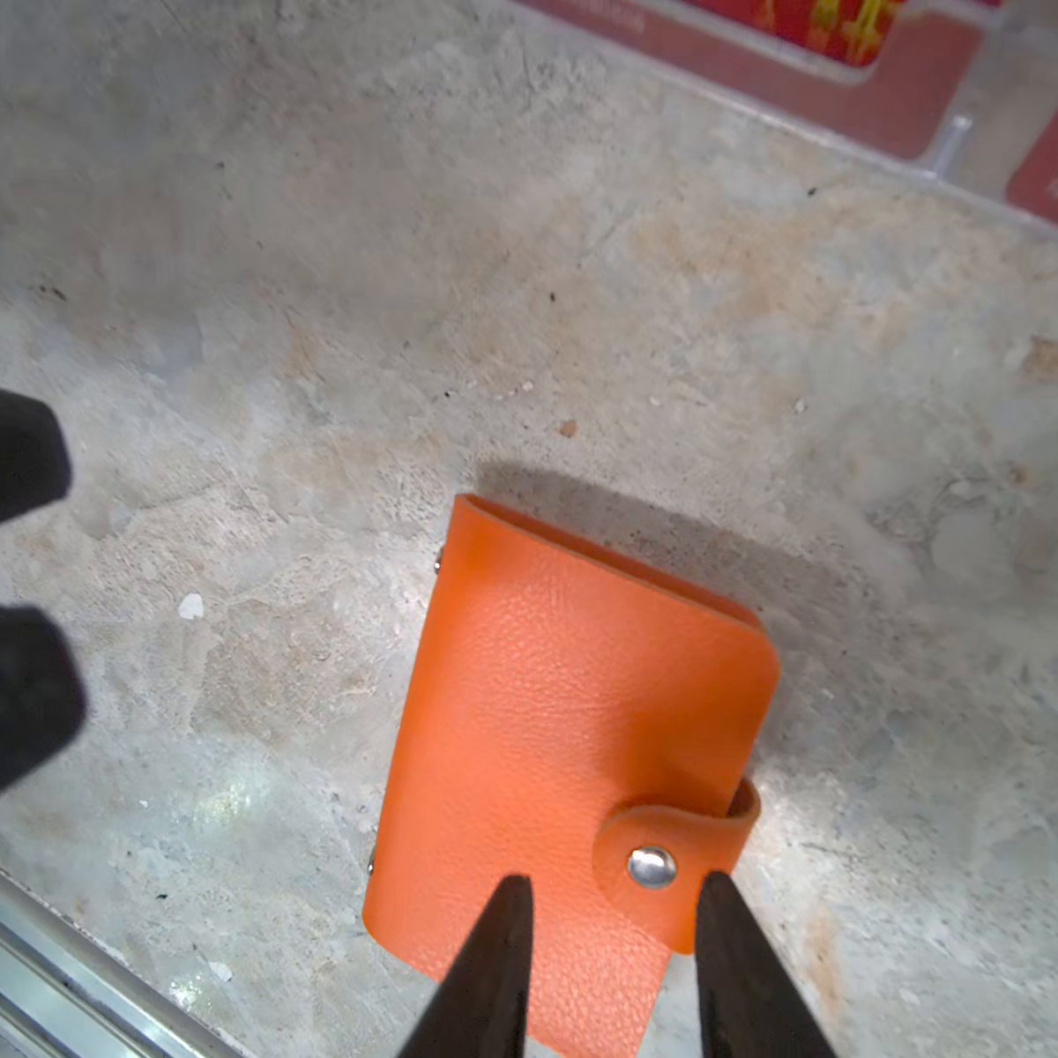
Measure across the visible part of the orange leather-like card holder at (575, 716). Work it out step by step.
Actual size ≈ 7.8 cm
Opposite edges: (396, 745), (748, 834)
Size in the image = √((748 - 396)² + (834 - 745)²) = 363 px
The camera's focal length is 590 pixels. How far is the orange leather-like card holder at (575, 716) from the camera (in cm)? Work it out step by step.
Depth = focal length · actual size / size in the image = 590 · 7.8 / 363 = 12.7 cm
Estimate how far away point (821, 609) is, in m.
0.12
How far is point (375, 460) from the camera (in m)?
0.14
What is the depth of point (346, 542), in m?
0.15
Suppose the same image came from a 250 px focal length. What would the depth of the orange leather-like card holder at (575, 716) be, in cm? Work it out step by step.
Depth = focal length · actual size / size in the image = 250 · 7.8 / 363 = 5.4 cm
